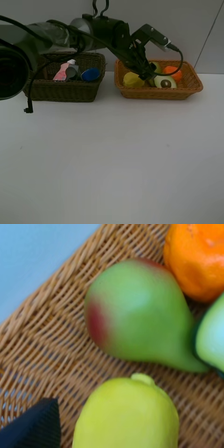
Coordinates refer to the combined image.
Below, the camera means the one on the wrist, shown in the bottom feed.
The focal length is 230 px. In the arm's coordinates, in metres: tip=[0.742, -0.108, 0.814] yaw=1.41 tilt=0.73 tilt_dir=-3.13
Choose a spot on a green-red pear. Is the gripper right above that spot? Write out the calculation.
Green-red pear: pixel (139, 318)
Spot straight below the gripper: (153, 405)
Error right in the picture: about -0.008 m
Error up in the picture: about 0.053 m
Picture right, in the arm's axes = (cos(yaw), sin(yaw)) = (cos(1.41), sin(1.41)) = (0.160, 0.987)
Picture up, in the arm's axes = (-sin(yaw), cos(yaw)) = (-0.987, 0.160)
Move = error right * picture right + error up * picture up = -0.008 * (0.160, 0.987) + 0.053 * (-0.987, 0.160) = (-0.054, 0.001) m
New position = tip + move = (0.742, -0.108) + (-0.054, 0.001) = (0.688, -0.107) m
Length of the move = sqrt((-0.054)^2 + 0.001^2) = 0.054 m
Lined up (within 0.02 m)? 0.054 >= 0.02, so no
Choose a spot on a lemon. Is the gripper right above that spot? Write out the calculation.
Lemon: pixel (127, 415)
Spot straight below the gripper: (153, 405)
Error right in the picture: about -0.015 m
Error up in the picture: about -0.006 m
Picture right, in the arm's axes = (cos(yaw), sin(yaw)) = (cos(1.41), sin(1.41)) = (0.160, 0.987)
Picture up, in the arm's axes = (-sin(yaw), cos(yaw)) = (-0.987, 0.160)
Move = error right * picture right + error up * picture up = -0.015 * (0.160, 0.987) + (-0.006) * (-0.987, 0.160) = (0.004, -0.016) m
New position = tip + move = (0.742, -0.108) + (0.004, -0.016) = (0.746, -0.124) m
Length of the move = sqrt(0.004^2 + (-0.016)^2) = 0.016 m
Lined up (within 0.02 m)? 0.016 < 0.02, so yes
